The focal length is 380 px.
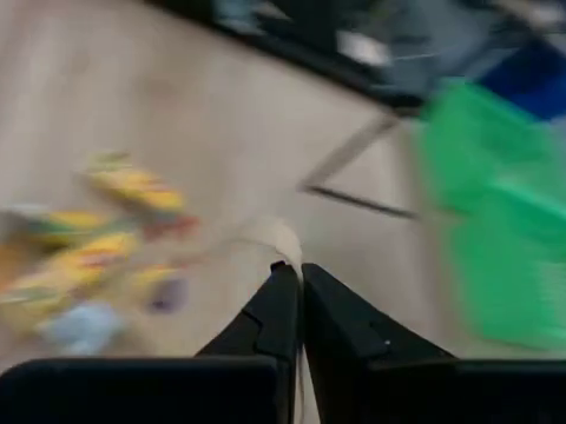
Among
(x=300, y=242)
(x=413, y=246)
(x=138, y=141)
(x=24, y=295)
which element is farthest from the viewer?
(x=413, y=246)

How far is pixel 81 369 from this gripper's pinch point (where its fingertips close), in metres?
0.079

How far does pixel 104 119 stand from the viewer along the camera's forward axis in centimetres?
37.6

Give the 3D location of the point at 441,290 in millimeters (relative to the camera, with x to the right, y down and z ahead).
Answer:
(217, 108, 539)

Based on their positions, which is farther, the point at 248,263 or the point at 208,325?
the point at 248,263

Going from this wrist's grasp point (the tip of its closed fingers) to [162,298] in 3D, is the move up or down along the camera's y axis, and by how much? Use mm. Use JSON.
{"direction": "down", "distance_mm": 56}

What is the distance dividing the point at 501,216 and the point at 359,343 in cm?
27.3

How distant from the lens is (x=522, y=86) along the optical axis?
2681 millimetres

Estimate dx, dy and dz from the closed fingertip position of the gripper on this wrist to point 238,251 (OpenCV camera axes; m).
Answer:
(-0.050, 0.022, 0.282)

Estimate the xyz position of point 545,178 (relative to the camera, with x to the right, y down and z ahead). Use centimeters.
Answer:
(26.0, -3.3, 39.5)

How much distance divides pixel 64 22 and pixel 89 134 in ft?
0.500

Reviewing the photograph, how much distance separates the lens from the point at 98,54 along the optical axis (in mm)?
411

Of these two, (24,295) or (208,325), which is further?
(208,325)

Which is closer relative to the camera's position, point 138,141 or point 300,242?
point 138,141

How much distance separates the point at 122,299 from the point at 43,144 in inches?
6.54

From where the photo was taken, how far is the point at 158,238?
0.347 metres

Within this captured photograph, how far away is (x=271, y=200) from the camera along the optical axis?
449mm

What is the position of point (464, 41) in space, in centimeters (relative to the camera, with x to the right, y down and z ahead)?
(163.0, -154.1, 354.9)

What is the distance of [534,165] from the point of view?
406mm

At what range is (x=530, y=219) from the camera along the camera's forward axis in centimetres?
33.7

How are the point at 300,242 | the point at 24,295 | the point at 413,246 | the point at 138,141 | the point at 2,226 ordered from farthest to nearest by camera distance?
the point at 413,246, the point at 300,242, the point at 138,141, the point at 2,226, the point at 24,295

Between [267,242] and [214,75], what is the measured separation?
0.239m

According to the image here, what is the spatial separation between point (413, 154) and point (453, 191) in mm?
399

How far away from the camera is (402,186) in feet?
2.013

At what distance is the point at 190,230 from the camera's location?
0.371 m

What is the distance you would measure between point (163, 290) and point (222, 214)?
0.105m

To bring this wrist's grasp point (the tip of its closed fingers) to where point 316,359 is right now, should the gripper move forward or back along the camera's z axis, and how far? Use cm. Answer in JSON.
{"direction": "back", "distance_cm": 2.5}
